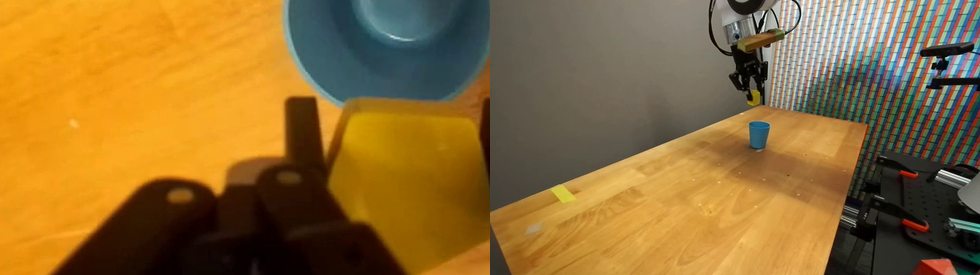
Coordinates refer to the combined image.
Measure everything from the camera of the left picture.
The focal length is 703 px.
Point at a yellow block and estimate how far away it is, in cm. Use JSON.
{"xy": [415, 192], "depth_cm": 15.1}
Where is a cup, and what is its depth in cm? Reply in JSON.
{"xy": [392, 5], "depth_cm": 33.7}
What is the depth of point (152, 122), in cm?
41.8
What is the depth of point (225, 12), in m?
0.388
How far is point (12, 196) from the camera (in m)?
0.460
